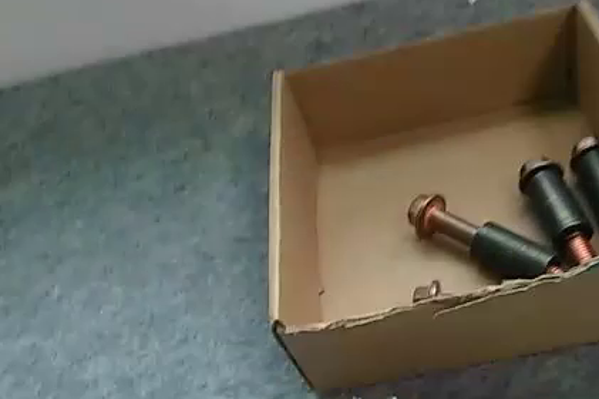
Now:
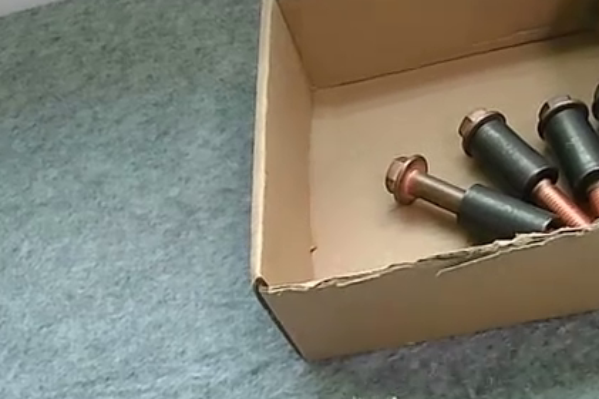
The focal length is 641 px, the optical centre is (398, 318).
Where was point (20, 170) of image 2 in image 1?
[49, 221]
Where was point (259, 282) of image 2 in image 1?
[277, 324]
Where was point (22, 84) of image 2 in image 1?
[48, 143]
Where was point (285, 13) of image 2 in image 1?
[293, 87]
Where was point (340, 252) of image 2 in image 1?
[345, 296]
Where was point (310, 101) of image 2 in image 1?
[317, 161]
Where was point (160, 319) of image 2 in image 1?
[182, 356]
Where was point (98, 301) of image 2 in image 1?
[125, 340]
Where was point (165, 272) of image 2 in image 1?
[187, 314]
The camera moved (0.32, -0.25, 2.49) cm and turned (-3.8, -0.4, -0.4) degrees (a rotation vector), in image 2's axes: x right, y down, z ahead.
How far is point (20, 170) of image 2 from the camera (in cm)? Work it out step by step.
In image 1: (49, 221)
Lens distortion: small
Without the rotation = (49, 221) rotated by (3.8, 0.4, 0.4) degrees = (51, 175)
Disparity in x = 51 − 20 = 31 px
Pixels from centre = 51 − 398 = -347 px
Depth = (focal length × move right − pixels from centre × move ahead) ÷ disparity = (641 × 0.32 − (-347) × 2.49) ÷ 31 = (205.12 − (-864.03)) ÷ 31 = 1069.15 ÷ 31 = 34.5 cm
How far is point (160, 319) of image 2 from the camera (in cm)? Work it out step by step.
In image 1: (182, 356)
Lens distortion: small
Without the rotation = (182, 356) rotated by (3.8, 0.4, 0.4) degrees = (187, 312)
Disparity in x = 187 − 160 = 27 px
Pixels from centre = 187 − 398 = -211 px
Depth = (focal length × move right − pixels from centre × move ahead) ÷ disparity = (641 × 0.32 − (-211) × 2.49) ÷ 27 = (205.12 − (-525.39)) ÷ 27 = 730.51 ÷ 27 = 27.1 cm
